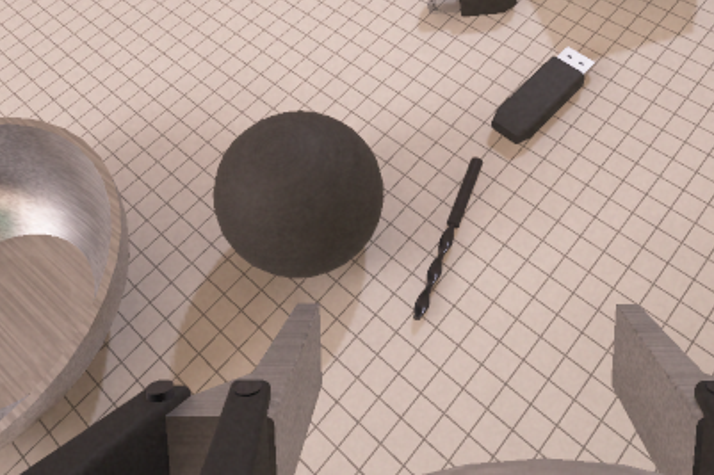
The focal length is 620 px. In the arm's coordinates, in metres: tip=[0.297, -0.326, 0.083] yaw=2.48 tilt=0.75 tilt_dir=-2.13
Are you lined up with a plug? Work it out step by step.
Plug: at (542, 96)
Where the gripper would land, going straight down: (473, 396)
Gap right in the image ≈ 0.032 m
Gap up in the image ≈ 0.112 m
Image right, in the arm's axes = (cos(yaw), sin(yaw)) = (cos(2.48), sin(2.48)) = (-0.789, 0.614)
Image up, in the arm's axes = (-sin(yaw), cos(yaw)) = (-0.614, -0.789)
Move = gap right × image right + gap up × image up = 0.032 × (-0.789, 0.614) + 0.112 × (-0.614, -0.789) = (-0.094, -0.069) m
Target = tip + move = (0.297, -0.326) + (-0.094, -0.069) = (0.203, -0.395) m
Distance to move = √((-0.094)² + (-0.069)²) = 0.117 m
Lined up (within 0.02 m)? 0.117 ≥ 0.02, so no
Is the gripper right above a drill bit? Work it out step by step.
Drill bit: at (447, 235)
Where the gripper would land, going straight down: (473, 396)
Gap right in the image ≈ -0.007 m
Gap up in the image ≈ 0.054 m
Image right, in the arm's axes = (cos(yaw), sin(yaw)) = (cos(2.48), sin(2.48)) = (-0.789, 0.614)
Image up, in the arm's axes = (-sin(yaw), cos(yaw)) = (-0.614, -0.789)
Move = gap right × image right + gap up × image up = -0.007 × (-0.789, 0.614) + 0.054 × (-0.614, -0.789) = (-0.028, -0.047) m
Target = tip + move = (0.297, -0.326) + (-0.028, -0.047) = (0.269, -0.373) m
Distance to move = √((-0.028)² + (-0.047)²) = 0.055 m
Lined up (within 0.02 m)? 0.055 ≥ 0.02, so no
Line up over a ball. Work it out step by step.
Ball: at (298, 194)
Where the gripper would land, going straight down: (473, 396)
Gap right in the image ≈ -0.049 m
Gap up in the image ≈ 0.047 m
Image right, in the arm's axes = (cos(yaw), sin(yaw)) = (cos(2.48), sin(2.48)) = (-0.789, 0.614)
Image up, in the arm's axes = (-sin(yaw), cos(yaw)) = (-0.614, -0.789)
Move = gap right × image right + gap up × image up = -0.049 × (-0.789, 0.614) + 0.047 × (-0.614, -0.789) = (0.010, -0.067) m
Target = tip + move = (0.297, -0.326) + (0.010, -0.067) = (0.307, -0.393) m
Distance to move = √(0.010² + (-0.067)²) = 0.068 m
Lined up to begin with (within 0.02 m)? 0.068 ≥ 0.02, so no
